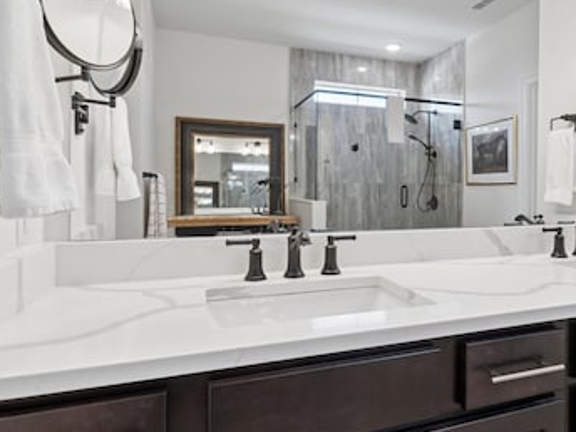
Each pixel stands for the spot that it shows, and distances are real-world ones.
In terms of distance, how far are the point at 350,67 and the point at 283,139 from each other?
0.34 meters

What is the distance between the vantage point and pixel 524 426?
2.90ft

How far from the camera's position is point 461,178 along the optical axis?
5.03 feet

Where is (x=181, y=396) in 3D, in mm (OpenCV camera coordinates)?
(-153, 275, 751)

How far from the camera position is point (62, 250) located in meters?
1.28

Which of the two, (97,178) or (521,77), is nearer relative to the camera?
(97,178)

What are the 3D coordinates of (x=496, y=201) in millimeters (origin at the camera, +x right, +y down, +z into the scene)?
(799, -54, 1592)

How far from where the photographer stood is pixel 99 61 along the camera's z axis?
3.86 feet

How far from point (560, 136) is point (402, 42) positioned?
0.79 metres

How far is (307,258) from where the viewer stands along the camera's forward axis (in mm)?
1399

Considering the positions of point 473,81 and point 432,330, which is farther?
point 473,81

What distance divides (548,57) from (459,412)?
1464 millimetres

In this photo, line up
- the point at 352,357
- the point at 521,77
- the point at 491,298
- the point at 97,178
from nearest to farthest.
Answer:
the point at 352,357
the point at 491,298
the point at 97,178
the point at 521,77

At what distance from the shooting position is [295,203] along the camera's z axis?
141 centimetres

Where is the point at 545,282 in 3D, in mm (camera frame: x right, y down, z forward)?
(722, 187, 1156)

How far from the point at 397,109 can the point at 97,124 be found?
2.96 feet

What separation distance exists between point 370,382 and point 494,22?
1.41m

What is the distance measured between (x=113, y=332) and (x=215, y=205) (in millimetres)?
574

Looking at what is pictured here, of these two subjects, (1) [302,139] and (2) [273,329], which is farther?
(1) [302,139]

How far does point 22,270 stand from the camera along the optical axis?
1.04 meters

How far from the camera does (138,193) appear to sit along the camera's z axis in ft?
4.42

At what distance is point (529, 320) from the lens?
878 mm

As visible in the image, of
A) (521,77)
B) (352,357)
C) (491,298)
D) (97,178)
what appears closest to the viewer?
(352,357)
